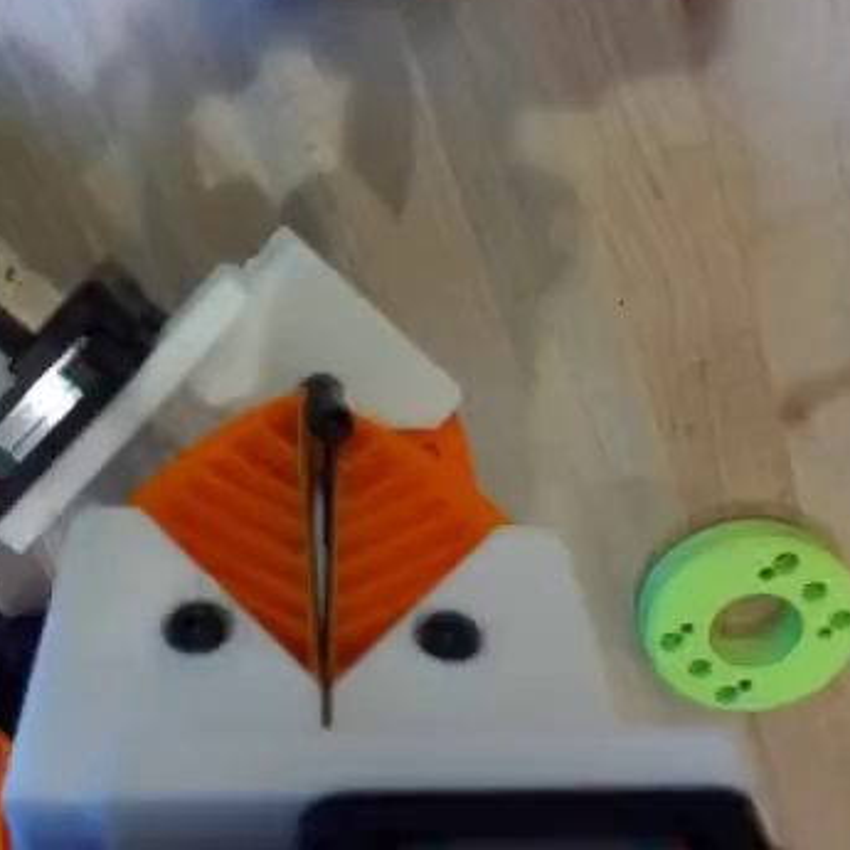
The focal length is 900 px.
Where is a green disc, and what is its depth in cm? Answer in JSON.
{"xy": [750, 599], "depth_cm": 39.3}
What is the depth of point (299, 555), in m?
0.157
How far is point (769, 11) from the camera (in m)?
0.309
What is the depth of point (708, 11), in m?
0.310
